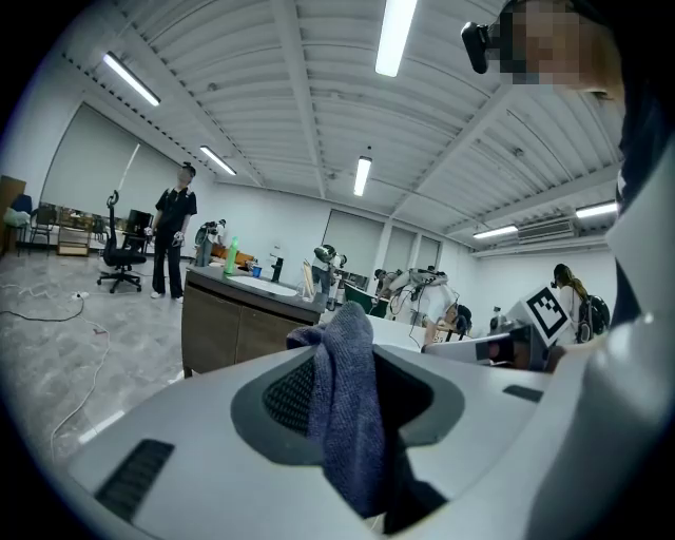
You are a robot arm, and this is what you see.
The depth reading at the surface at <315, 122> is 182 cm.
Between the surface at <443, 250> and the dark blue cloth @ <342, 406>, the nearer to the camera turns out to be the dark blue cloth @ <342, 406>.
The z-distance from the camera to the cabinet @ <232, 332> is 70 cm.
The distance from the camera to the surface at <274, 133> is 215 cm.
